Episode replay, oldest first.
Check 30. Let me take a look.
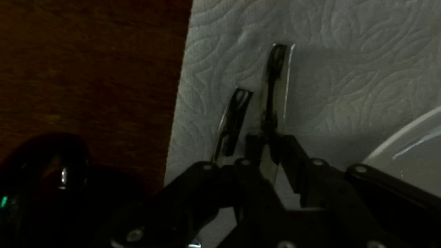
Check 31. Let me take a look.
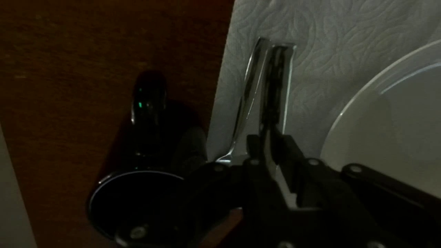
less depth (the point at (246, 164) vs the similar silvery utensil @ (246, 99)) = point at (246, 164)
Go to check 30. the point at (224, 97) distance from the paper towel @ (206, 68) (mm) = 19
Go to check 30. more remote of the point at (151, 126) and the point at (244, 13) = point at (151, 126)
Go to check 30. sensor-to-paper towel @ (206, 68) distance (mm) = 138
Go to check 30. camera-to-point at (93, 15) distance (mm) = 121
